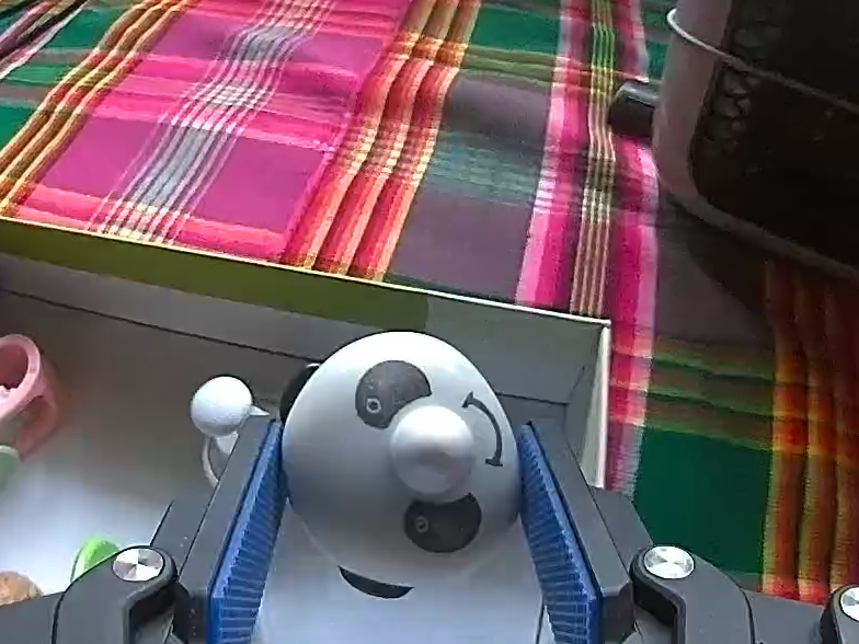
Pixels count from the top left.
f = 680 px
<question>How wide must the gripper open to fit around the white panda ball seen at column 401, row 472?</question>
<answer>4.0 centimetres</answer>
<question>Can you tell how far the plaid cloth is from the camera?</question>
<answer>23.5 centimetres</answer>
